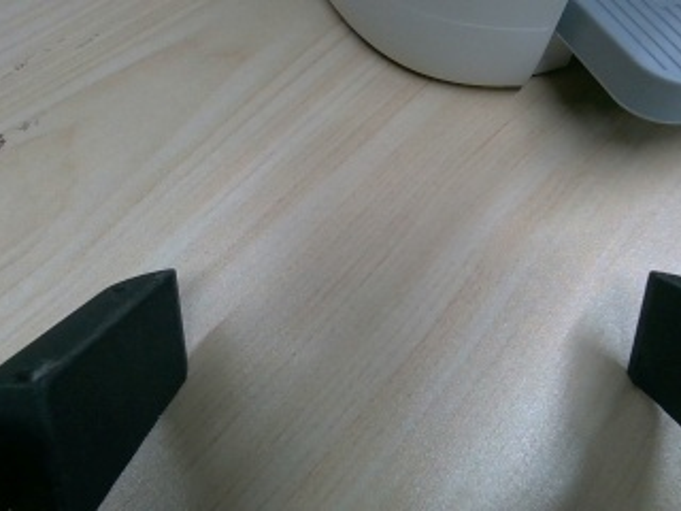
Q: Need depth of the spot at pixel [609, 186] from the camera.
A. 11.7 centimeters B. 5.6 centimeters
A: A
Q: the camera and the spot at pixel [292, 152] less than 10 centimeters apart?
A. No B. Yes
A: A
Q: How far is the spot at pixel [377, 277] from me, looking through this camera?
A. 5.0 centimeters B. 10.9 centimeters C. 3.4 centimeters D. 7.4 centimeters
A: B
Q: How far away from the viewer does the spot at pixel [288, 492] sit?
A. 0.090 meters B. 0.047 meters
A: A
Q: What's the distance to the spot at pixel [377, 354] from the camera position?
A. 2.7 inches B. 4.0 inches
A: B
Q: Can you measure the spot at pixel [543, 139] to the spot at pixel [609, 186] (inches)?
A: 0.8 inches
